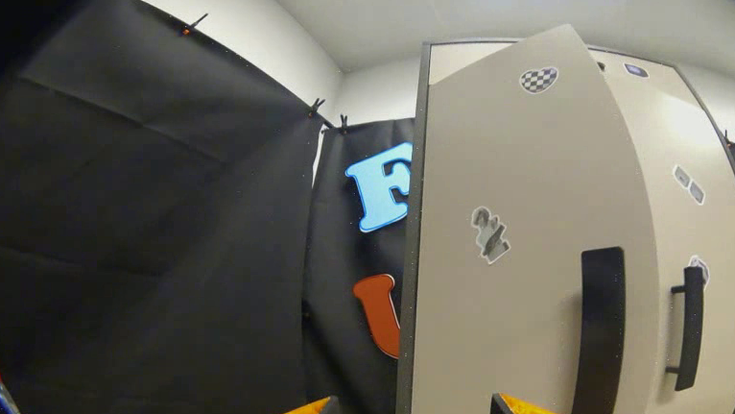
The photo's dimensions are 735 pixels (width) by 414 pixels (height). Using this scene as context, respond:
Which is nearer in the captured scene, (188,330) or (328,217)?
(188,330)

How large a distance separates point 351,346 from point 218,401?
19.74 inches

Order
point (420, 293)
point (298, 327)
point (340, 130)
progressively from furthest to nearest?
point (340, 130)
point (298, 327)
point (420, 293)

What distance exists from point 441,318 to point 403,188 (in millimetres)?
831

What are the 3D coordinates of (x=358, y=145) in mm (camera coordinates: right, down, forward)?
(-45, -292, 1282)

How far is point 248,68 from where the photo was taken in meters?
0.884

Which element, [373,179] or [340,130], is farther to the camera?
[340,130]

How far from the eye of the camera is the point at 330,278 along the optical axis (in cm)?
105.5

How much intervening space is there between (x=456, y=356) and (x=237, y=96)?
96.1 centimetres

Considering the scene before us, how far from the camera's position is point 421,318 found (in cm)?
31.9

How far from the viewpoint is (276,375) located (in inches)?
32.12

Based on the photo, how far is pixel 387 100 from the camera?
80.04 inches

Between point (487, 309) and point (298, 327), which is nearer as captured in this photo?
point (487, 309)

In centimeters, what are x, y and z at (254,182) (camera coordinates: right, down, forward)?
(-35.0, -9.6, 92.1)

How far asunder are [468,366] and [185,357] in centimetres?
68.7

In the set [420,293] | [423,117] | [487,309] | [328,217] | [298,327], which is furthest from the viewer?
[328,217]

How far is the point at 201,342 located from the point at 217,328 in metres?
0.067

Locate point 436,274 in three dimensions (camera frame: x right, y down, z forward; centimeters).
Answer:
(7.5, 8.3, 32.9)

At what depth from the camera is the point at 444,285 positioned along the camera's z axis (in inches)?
12.43

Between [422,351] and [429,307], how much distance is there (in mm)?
56

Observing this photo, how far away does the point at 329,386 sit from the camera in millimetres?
905

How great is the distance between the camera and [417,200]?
383 millimetres

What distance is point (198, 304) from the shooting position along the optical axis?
2.191 feet
